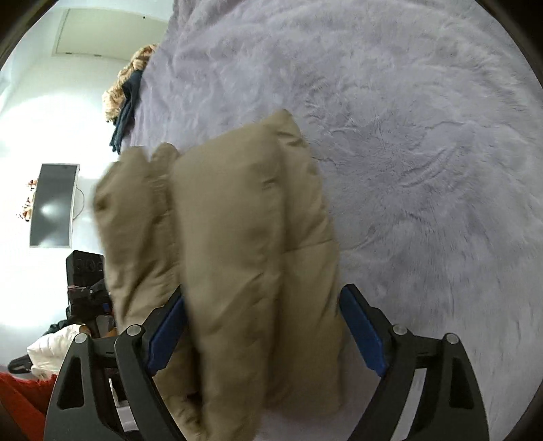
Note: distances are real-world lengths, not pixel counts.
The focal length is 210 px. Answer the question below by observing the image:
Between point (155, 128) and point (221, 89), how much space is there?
338 millimetres

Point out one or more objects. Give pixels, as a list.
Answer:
- jacket (251, 237)
- dark screen (53, 204)

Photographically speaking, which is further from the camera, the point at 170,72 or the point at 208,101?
the point at 170,72

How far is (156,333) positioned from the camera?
74 mm

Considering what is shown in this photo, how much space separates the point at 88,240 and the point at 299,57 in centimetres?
189.3

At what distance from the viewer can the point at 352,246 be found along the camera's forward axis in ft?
0.476

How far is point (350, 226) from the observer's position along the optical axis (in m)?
0.147

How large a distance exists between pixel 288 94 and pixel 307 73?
32 millimetres

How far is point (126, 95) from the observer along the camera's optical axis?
2.035ft

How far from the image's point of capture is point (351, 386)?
0.125 meters

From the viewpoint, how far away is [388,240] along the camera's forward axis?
0.125 metres

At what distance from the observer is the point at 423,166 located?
10.6 centimetres

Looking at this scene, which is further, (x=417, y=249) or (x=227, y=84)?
(x=227, y=84)

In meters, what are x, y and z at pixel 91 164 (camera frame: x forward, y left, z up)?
(1.371, 1.623, 0.627)

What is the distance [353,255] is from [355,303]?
0.169 feet

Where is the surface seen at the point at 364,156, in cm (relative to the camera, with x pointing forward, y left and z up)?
(13.6, -7.3, 5.5)

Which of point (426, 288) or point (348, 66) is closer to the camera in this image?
point (426, 288)

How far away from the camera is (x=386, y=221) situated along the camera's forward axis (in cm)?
12.6
